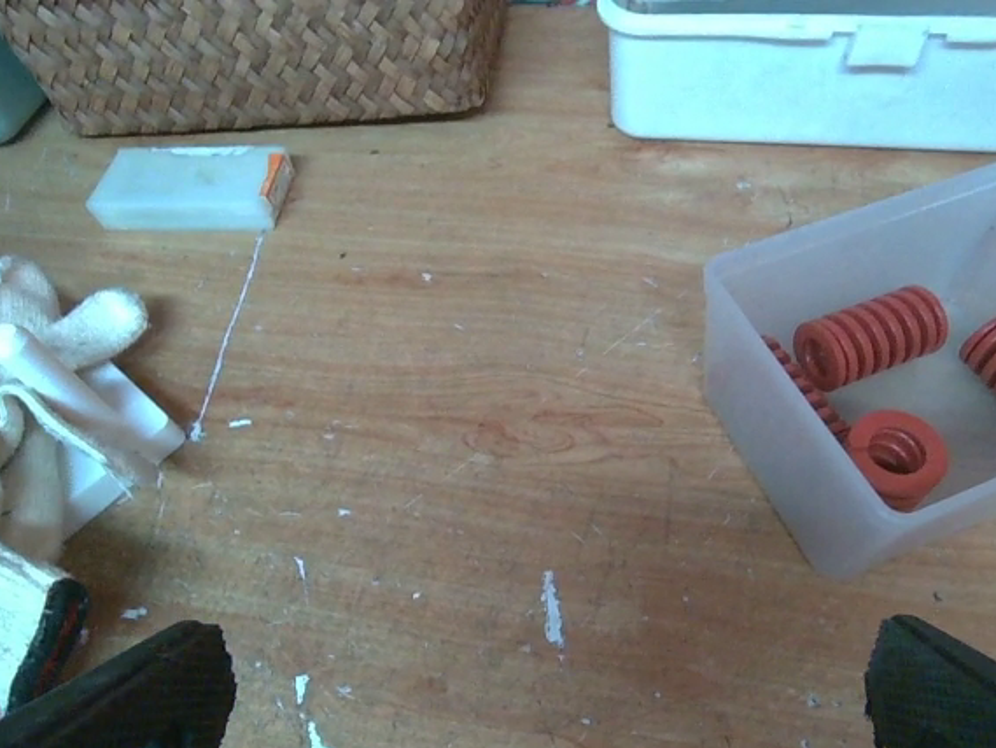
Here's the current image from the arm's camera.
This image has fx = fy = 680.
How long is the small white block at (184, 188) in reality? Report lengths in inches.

Roughly 4.0in.

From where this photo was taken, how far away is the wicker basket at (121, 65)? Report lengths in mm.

367mm, roughly.

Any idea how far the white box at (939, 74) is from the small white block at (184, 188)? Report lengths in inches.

Estimated: 15.0in.

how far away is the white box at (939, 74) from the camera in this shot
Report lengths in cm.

About 32.3cm.

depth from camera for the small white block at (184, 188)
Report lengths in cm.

Its depth is about 35.4cm.

